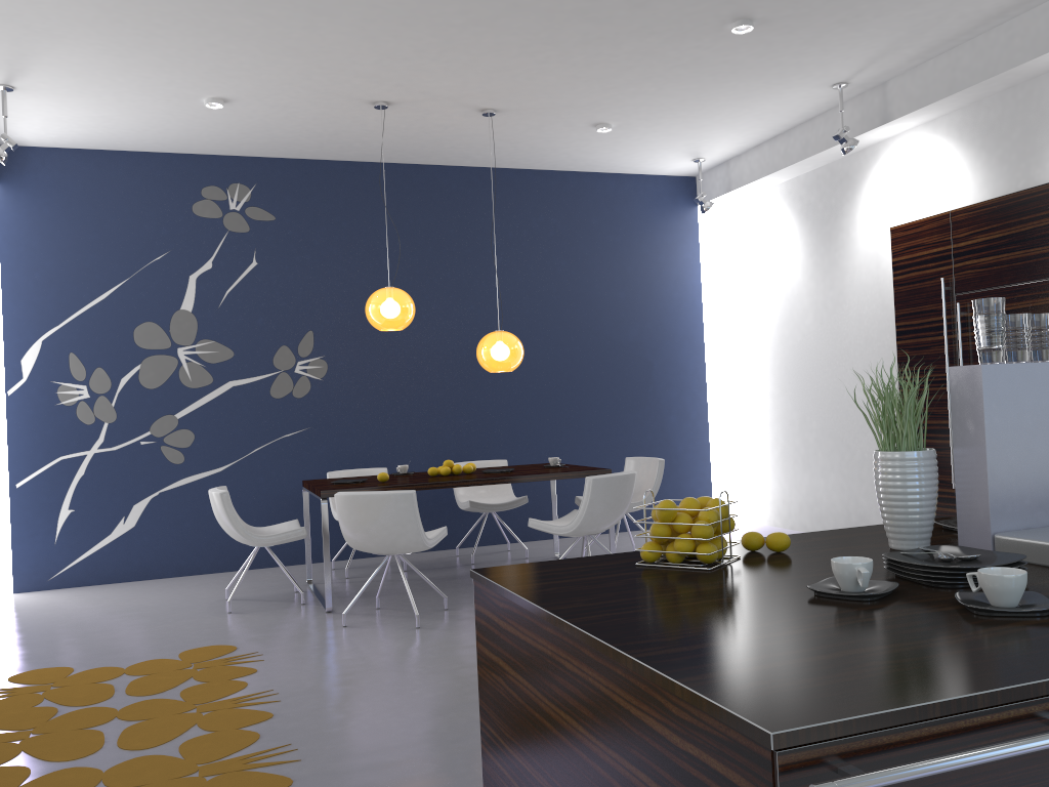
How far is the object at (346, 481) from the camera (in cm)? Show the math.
Endpoints: (330, 482), (367, 480)
Actual size ≈ 25.8 cm
Apparent size = √((367 - 330)² + (482 - 480)²) = 37 px
Focal length ≈ 910 px
Distance = focal length × actual size / apparent size = 910 × 25.8 / 37 = 634.5 cm
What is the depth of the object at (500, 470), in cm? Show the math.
Endpoints: (482, 471), (514, 469)
Actual size ≈ 23.7 cm
Apparent size = √((514 - 482)² + (471 - 469)²) = 32 px
Distance = focal length × actual size / apparent size = 910 × 23.7 / 32 = 674.0 cm
